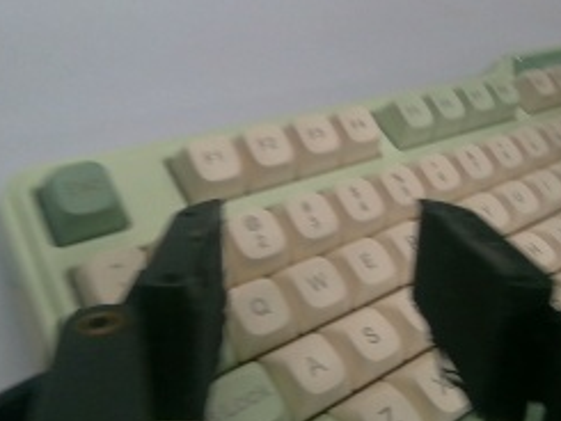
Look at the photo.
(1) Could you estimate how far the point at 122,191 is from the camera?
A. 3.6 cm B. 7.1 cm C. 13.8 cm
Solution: C
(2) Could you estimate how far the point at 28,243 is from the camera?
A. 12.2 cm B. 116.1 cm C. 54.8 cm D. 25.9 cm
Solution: A
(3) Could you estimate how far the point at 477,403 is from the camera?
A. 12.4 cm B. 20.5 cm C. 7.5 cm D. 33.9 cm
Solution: C
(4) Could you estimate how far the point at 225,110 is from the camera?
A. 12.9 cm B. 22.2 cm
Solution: B
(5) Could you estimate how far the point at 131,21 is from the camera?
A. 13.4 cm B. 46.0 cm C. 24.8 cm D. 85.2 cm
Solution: C
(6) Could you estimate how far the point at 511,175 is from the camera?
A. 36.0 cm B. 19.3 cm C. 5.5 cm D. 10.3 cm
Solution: B
